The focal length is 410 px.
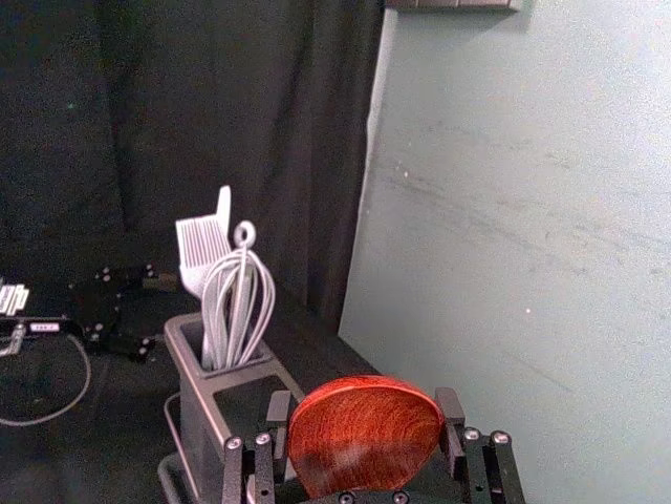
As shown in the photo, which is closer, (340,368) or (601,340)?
(340,368)

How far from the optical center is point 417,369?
903mm

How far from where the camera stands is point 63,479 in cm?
35.0

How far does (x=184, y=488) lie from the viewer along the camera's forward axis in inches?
13.93

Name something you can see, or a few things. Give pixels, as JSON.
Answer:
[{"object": "red-brown bowl", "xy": [366, 433]}]

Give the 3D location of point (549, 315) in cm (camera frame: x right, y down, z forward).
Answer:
(34.4, 10.0, 65.7)

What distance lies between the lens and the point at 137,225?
823 millimetres

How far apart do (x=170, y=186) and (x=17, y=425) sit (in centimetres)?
51.9

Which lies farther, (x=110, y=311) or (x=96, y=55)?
(x=96, y=55)

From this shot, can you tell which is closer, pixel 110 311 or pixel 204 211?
pixel 110 311

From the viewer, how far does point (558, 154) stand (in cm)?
60.8

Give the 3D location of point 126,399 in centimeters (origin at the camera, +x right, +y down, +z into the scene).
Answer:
(-22.3, 15.6, 43.7)

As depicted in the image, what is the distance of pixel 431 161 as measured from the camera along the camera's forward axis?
790mm

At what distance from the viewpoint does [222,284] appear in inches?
10.70

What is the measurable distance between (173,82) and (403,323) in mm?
661

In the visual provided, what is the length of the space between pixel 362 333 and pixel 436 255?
0.323m

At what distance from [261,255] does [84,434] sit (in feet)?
1.979

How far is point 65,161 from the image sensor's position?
70.0cm
